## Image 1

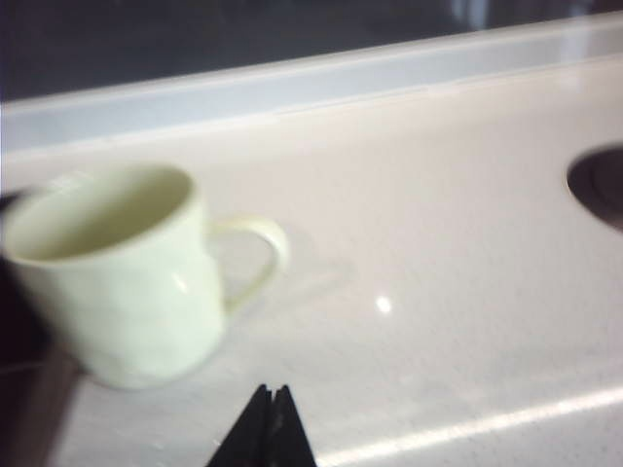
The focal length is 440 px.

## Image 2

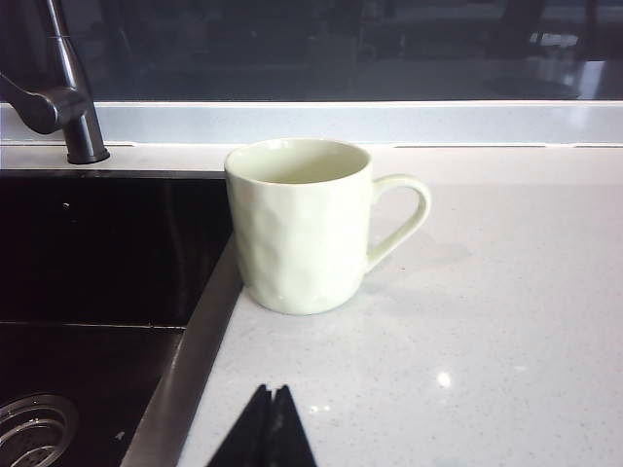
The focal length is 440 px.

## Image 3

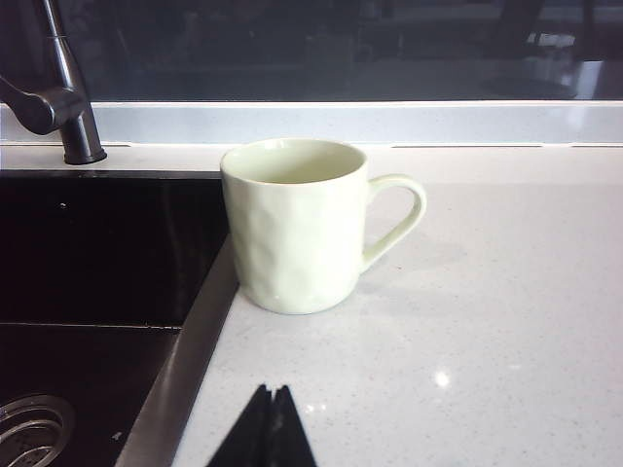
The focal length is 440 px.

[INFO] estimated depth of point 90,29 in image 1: 47.7cm
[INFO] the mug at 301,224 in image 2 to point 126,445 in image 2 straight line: 13.5cm
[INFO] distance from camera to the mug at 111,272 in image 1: 18.7cm
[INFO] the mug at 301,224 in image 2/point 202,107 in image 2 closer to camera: The mug at 301,224 in image 2
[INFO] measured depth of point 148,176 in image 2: 48.8cm
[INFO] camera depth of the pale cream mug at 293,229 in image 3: 24.2cm
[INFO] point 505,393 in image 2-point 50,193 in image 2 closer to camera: Point 505,393 in image 2
